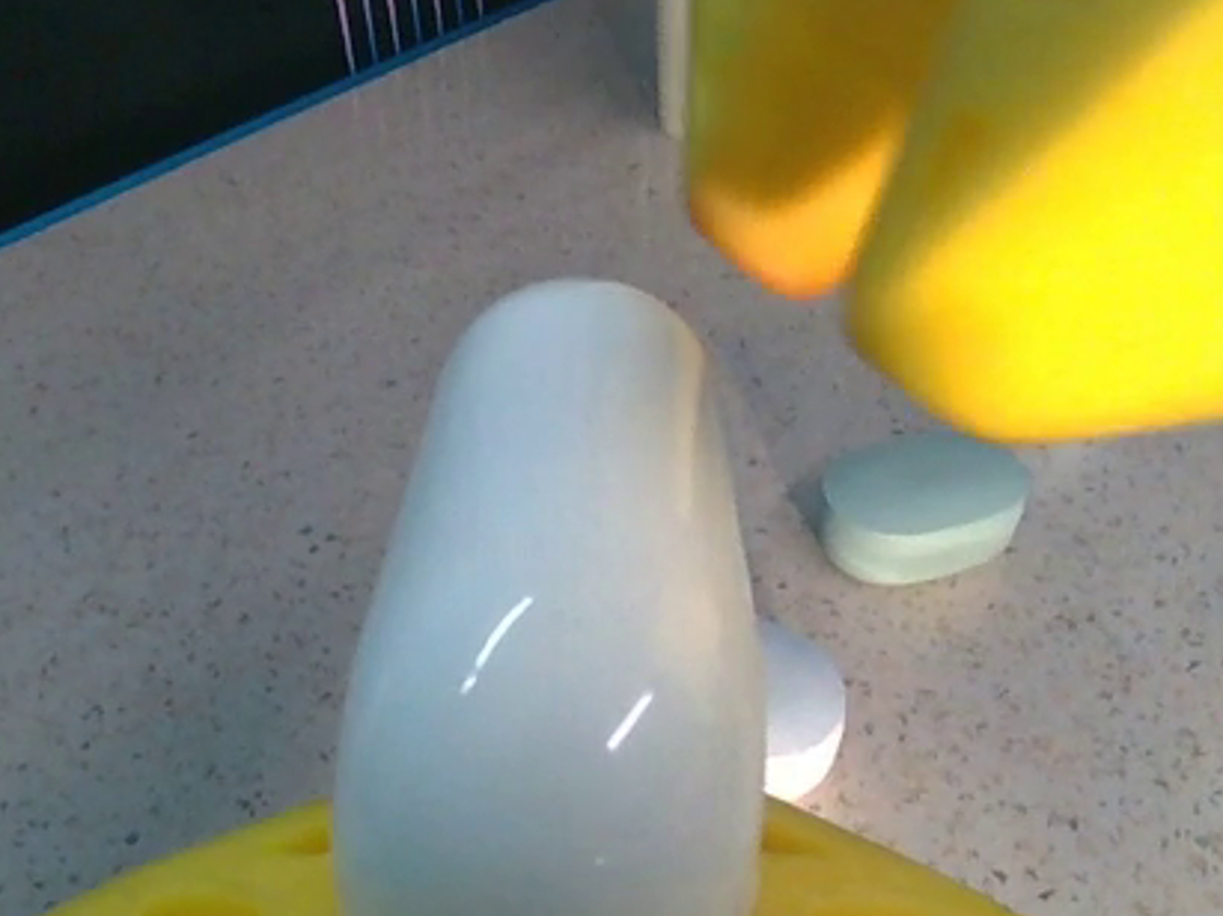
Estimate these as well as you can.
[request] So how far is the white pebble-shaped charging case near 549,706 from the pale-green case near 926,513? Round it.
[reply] 0.29 m
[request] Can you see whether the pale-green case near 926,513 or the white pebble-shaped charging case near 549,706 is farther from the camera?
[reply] The pale-green case
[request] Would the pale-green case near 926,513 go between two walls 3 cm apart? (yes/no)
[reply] No
